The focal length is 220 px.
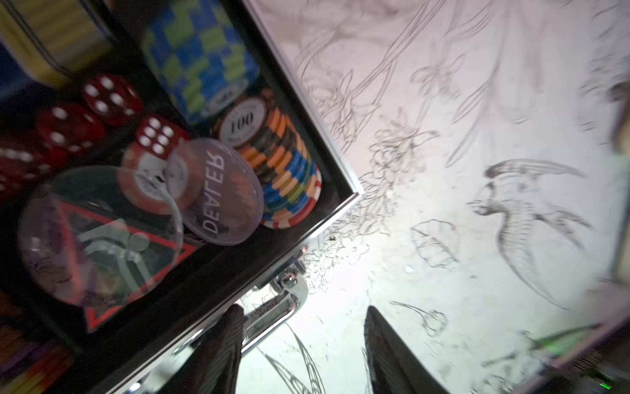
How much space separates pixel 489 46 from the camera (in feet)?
0.52

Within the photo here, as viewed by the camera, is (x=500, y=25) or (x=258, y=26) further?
(x=500, y=25)

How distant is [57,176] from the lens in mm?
96

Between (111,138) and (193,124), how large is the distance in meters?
0.04

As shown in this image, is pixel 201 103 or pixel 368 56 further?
pixel 368 56

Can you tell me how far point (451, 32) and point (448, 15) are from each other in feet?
0.03

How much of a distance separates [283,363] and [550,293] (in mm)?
237

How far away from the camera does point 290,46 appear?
12.8 centimetres

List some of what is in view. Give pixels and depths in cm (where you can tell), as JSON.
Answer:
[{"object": "clear dealer button", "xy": [221, 190]}, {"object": "chrome handle", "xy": [279, 307], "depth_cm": 14.2}]

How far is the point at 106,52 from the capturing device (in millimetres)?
95

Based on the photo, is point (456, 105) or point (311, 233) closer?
point (311, 233)

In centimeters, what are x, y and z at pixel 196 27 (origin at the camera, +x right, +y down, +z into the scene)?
(-3.9, -5.6, 8.0)

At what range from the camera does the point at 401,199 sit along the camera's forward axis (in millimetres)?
154

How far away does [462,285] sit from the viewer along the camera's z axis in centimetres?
17.3

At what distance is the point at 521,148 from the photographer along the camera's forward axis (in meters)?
0.17

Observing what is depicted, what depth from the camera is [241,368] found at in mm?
72

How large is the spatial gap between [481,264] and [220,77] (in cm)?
21.8

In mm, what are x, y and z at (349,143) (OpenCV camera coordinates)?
(29, -30, 142)
